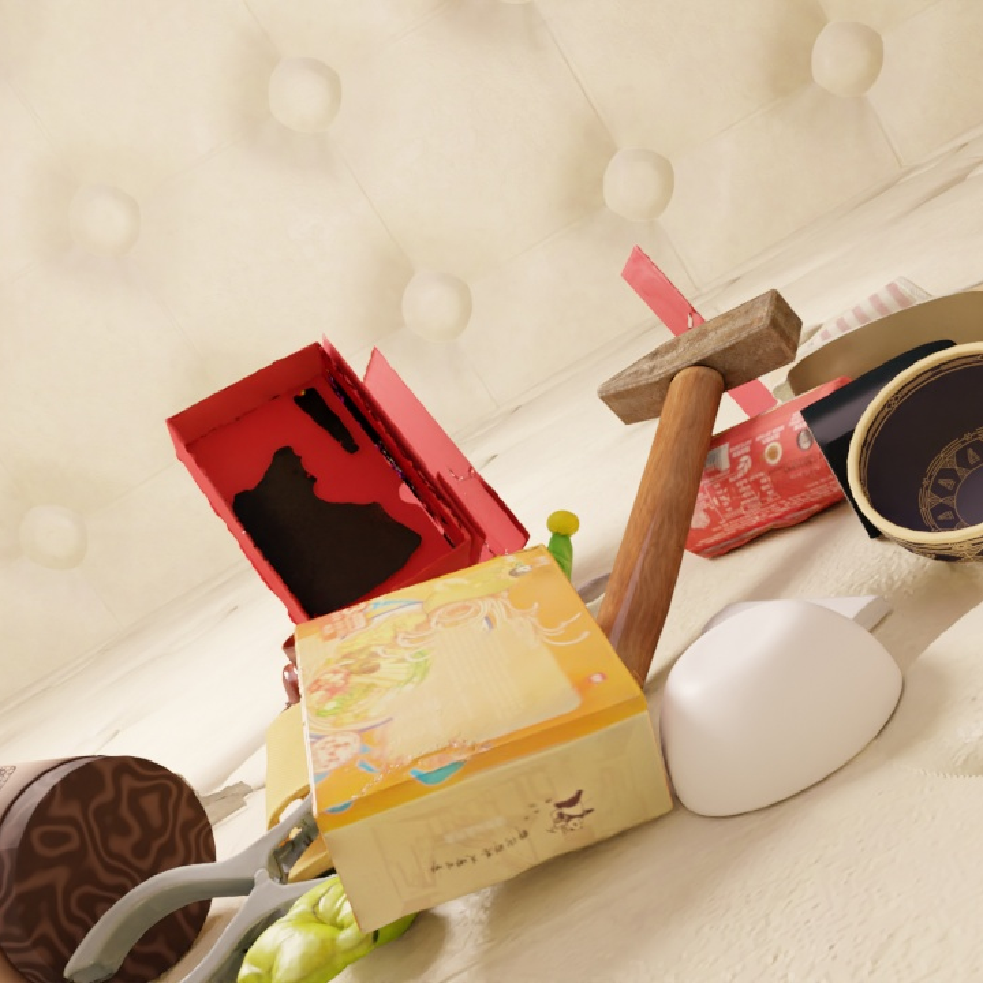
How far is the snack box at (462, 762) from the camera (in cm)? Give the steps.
Edge pixels: (315, 818), (646, 698)
Real size across the line of sight: about 17.2 cm
Size in the image = sqrt((646 - 315)^2 + (818 - 698)^2) = 352 px
Focal length: about 1250 px
Depth = focal length * real size / size in the image = 1250 * 17.2 / 352 = 61.1 cm
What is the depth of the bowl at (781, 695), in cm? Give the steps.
Edge pixels: (659, 706), (897, 704)
Real size across the line of sight: about 10.5 cm
Size in the image = sqrt((897 - 659)^2 + (706 - 704)^2) = 238 px
Depth = focal length * real size / size in the image = 1250 * 10.5 / 238 = 55.1 cm
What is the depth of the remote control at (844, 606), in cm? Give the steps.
Edge pixels: (714, 614), (888, 614)
Real size across the line of sight: about 9.2 cm
Size in the image = 888 - 714 = 174 px
Depth = focal length * real size / size in the image = 1250 * 9.2 / 174 = 66.1 cm
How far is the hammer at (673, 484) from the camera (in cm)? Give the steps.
Edge pixels: (777, 290), (613, 648)
Real size across the line of sight: about 24.9 cm
Size in the image = sqrt((777 - 613)^2 + (648 - 290)^2) = 394 px
Depth = focal length * real size / size in the image = 1250 * 24.9 / 394 = 79.0 cm
